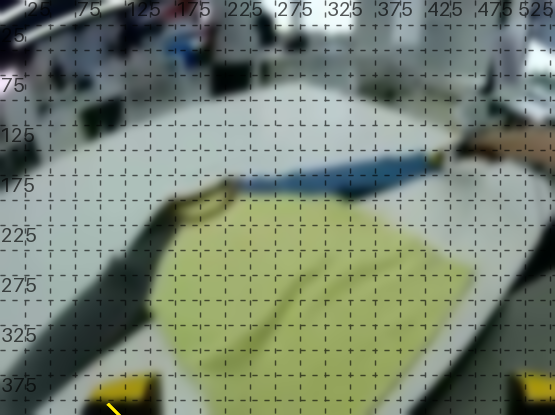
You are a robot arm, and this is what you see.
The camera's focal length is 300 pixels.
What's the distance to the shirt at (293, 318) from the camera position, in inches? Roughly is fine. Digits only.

13

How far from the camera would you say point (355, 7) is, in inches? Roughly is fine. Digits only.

152

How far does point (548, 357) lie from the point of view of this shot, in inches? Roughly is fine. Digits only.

7

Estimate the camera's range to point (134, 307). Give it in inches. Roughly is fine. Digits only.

14

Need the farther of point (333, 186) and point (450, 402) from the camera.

point (333, 186)

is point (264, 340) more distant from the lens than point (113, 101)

no

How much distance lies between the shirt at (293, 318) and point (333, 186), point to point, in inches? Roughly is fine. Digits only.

11

